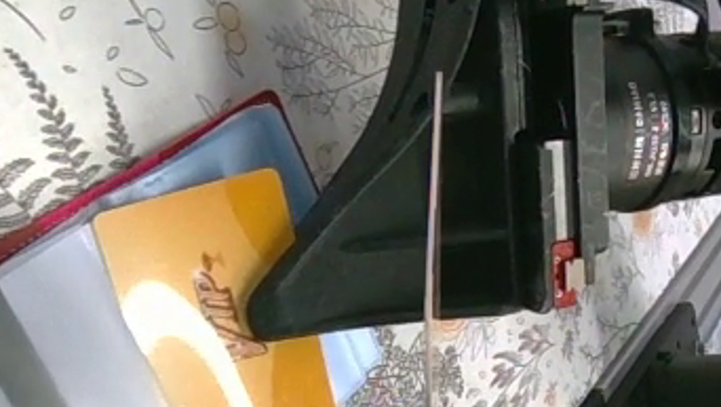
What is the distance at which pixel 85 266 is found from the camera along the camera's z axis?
0.230m

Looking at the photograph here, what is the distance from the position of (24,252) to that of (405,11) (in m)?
0.136

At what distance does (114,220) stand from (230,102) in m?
0.069

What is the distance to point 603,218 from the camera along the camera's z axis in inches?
10.29

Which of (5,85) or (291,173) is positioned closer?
(5,85)

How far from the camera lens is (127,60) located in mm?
264

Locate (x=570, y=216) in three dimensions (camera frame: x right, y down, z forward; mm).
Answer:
(61, 4, 260)

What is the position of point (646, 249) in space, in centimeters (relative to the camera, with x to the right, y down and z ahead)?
(19.2, 3.1, 59.6)

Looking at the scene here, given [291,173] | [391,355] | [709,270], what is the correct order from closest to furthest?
[291,173], [391,355], [709,270]

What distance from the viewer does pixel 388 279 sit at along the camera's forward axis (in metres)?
0.267

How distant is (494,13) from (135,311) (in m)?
0.126

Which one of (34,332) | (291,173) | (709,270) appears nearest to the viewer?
(34,332)

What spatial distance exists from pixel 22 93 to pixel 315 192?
104 millimetres

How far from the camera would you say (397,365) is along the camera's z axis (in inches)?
13.64

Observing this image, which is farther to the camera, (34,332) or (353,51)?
(353,51)

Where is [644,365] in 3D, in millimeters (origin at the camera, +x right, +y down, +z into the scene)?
(176, 100, 542)

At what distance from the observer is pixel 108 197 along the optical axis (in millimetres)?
243

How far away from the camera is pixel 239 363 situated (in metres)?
0.259

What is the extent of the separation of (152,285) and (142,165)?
0.036 m

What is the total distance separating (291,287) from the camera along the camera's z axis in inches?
10.20

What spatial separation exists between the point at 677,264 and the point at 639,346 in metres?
0.109

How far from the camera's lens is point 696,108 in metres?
0.282

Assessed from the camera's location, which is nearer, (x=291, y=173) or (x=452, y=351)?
(x=291, y=173)
